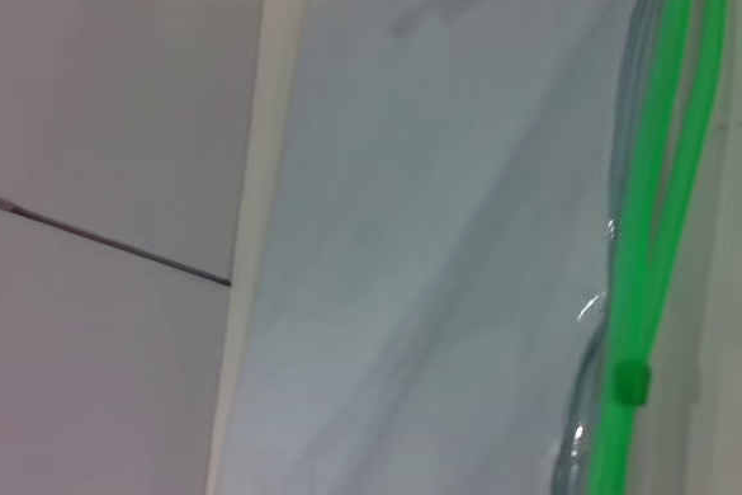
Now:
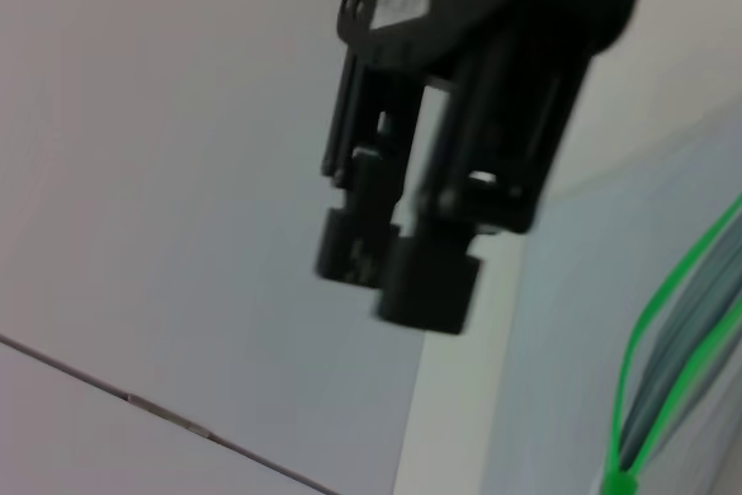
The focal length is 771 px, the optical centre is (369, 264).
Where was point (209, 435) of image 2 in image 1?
[17, 210]
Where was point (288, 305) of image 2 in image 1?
[91, 55]
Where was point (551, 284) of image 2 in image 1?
[392, 23]
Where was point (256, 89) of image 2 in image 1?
out of view
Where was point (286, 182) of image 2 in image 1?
out of view
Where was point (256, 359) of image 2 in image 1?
[61, 121]
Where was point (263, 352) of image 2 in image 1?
[68, 111]
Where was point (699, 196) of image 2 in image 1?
out of view
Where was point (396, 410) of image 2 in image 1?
[230, 172]
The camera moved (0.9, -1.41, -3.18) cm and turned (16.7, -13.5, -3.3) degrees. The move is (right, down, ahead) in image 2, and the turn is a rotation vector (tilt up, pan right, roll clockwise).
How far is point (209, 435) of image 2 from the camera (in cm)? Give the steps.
Same point in image 1: (17, 210)
Lens distortion: small
Without the rotation = (17, 210) rotated by (-16.7, 13.5, 3.3) degrees = (212, 420)
Shift in y = 420 − 435 = -15 px
Pixels from centre = 420 − 264 = 156 px
Depth = (focal length × move down − pixels from centre × move ahead) ÷ shift = (771 × (-1.41) − 156 × (-3.18)) ÷ (-15) = (-1087.11 − (-496.08)) ÷ (-15) = -591.03 ÷ (-15) = 39.4 cm
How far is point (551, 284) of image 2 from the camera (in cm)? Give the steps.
Same point in image 1: (392, 23)
Lens distortion: small
Without the rotation = (392, 23) rotated by (-16.7, 13.5, 3.3) degrees = (582, 259)
Shift in x = 582 − 551 = 31 px
Pixels from centre = 582 − 369 = 213 px
Depth = (focal length × move right − pixels from centre × move ahead) ÷ shift = (771 × 0.9 − 213 × (-3.18)) ÷ 31 = (693.9 − (-677.34)) ÷ 31 = 1371.24 ÷ 31 = 44.2 cm
